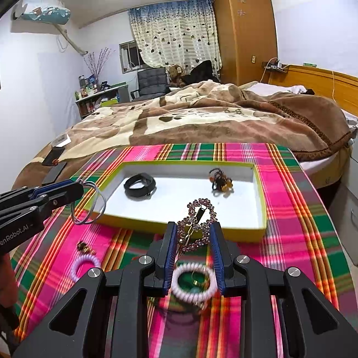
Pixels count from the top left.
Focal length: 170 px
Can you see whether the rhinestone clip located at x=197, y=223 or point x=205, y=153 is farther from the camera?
Point x=205, y=153.
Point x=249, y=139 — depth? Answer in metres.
0.578m.
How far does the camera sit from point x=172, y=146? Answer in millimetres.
474mm.
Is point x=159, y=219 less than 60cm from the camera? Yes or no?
Yes.
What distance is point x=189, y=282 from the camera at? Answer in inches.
6.8in.
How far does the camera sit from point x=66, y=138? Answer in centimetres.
81.6cm.
